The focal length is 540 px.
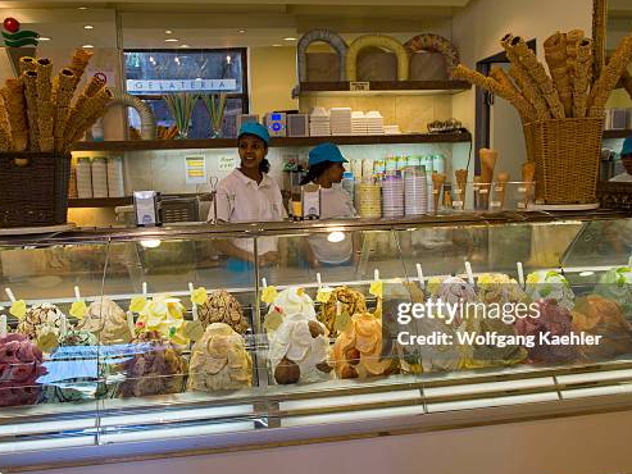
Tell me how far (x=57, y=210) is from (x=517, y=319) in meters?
1.75

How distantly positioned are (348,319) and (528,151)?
3.62 feet

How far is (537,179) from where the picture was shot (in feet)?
7.49

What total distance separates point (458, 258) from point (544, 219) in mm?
358

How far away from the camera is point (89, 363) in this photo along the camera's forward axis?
1.75m

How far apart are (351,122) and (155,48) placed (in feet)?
7.18

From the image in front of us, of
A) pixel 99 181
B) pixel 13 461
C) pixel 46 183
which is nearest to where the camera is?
pixel 13 461

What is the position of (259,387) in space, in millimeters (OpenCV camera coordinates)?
(-186, 495, 1781)

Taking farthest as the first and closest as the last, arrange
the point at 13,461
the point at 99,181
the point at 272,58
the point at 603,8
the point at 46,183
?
the point at 272,58
the point at 99,181
the point at 603,8
the point at 46,183
the point at 13,461

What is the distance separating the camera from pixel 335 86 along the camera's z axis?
509 cm

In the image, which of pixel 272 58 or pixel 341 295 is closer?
pixel 341 295

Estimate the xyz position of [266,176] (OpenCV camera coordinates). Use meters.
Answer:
(-0.35, -0.43, 3.81)

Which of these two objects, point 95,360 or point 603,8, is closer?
point 95,360

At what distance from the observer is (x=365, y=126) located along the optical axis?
17.0 ft

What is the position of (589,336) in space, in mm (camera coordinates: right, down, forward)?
(982, 357, 1957)

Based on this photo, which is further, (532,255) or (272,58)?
(272,58)

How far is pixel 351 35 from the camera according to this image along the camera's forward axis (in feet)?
19.0

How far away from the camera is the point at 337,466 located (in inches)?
66.4

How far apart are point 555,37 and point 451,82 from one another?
3350 millimetres

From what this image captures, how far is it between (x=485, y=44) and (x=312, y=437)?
4643mm

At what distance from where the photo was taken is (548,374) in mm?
1878

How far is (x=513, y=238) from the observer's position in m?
2.27

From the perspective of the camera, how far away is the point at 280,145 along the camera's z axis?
4.98 m
